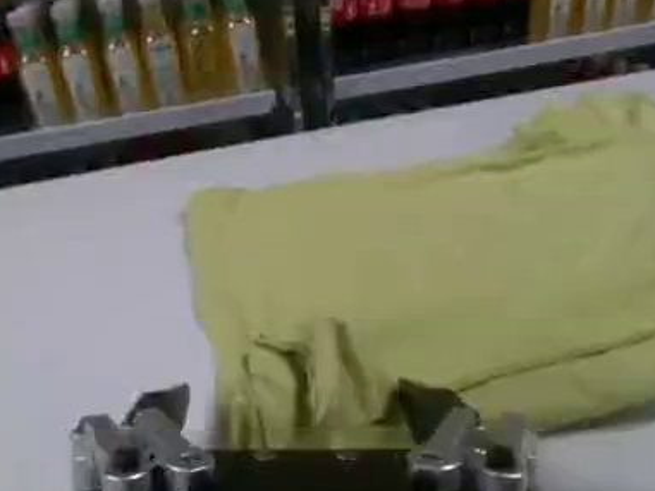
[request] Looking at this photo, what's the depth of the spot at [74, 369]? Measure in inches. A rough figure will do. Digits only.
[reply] 10
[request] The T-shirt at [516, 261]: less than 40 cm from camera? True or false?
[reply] True
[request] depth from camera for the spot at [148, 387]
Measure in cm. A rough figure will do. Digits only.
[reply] 25
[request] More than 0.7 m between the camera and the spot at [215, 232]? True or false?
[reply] False
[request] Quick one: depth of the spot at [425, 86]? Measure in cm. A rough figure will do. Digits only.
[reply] 129
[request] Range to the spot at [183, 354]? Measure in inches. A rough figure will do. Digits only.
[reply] 11
